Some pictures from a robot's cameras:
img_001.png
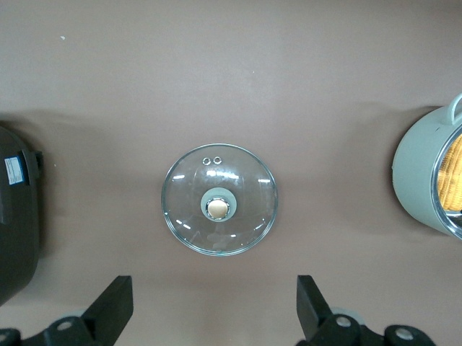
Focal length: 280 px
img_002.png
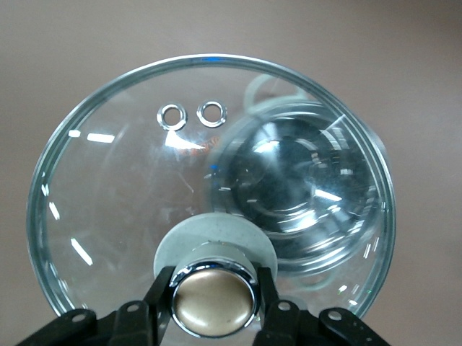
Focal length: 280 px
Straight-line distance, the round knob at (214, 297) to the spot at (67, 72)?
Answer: About 447 mm, straight-line.
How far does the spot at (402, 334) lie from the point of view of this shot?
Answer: Looks like 582 mm.
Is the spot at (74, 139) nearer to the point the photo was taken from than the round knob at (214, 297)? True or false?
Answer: false
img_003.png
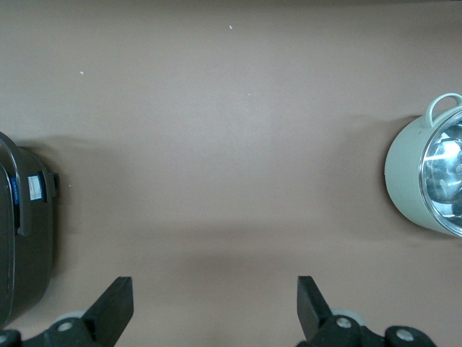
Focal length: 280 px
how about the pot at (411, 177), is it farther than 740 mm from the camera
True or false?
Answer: false
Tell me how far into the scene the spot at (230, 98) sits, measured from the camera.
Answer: Estimated at 599 mm.
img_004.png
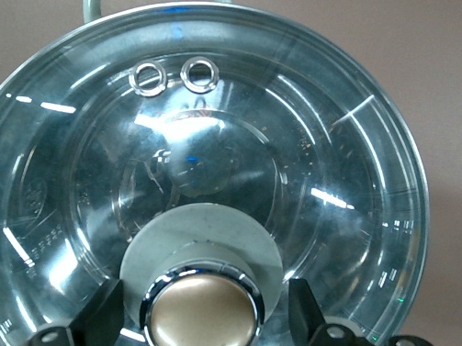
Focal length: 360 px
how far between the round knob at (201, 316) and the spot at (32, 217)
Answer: Around 120 mm, point to point.
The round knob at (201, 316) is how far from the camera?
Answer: The camera is 131 mm from the round knob at (201, 316).
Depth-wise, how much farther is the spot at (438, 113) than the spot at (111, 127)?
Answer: Around 133 mm, I think.
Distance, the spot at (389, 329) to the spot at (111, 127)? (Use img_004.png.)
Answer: My estimate is 188 mm.
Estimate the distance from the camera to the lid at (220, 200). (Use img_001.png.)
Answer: 543 mm.
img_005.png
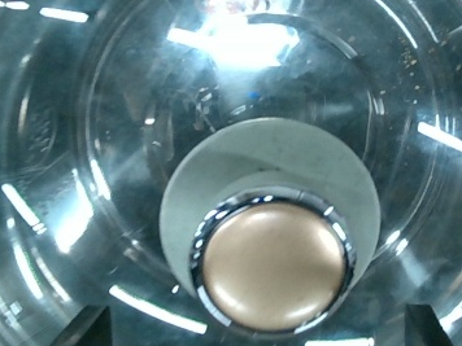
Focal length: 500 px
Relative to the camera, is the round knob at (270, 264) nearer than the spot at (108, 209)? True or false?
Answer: true
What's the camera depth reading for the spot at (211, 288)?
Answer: Depth: 140 mm.
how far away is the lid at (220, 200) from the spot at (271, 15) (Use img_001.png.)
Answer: That's roughly 359 mm.
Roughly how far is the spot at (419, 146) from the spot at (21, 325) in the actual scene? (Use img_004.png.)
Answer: It's about 337 mm.
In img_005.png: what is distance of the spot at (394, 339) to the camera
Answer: Around 229 mm.
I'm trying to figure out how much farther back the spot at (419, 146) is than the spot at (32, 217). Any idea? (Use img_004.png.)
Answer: Roughly 134 mm farther from the camera.
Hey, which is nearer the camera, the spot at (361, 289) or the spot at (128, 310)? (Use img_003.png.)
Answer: The nearer one is the spot at (128, 310).
